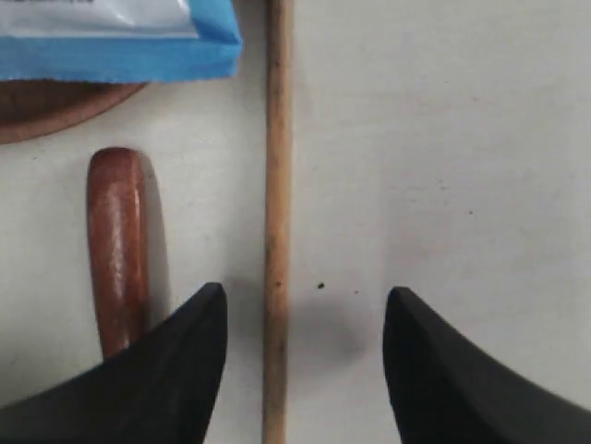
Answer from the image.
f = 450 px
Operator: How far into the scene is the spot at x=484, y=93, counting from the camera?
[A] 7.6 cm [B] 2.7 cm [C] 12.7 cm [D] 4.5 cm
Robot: C
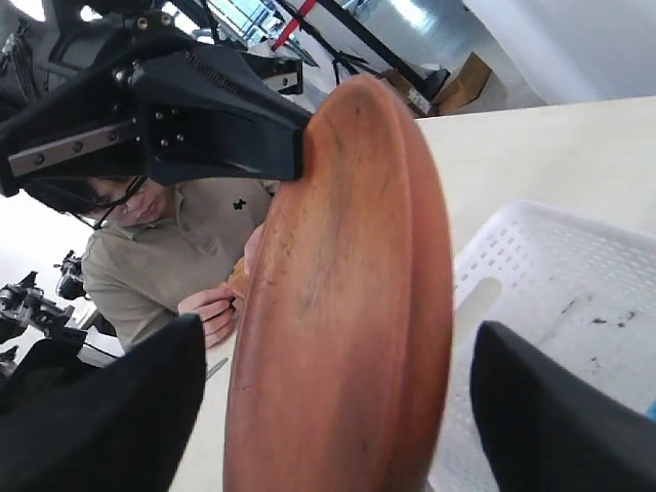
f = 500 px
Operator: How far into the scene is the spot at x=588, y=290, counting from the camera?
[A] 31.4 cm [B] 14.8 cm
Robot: A
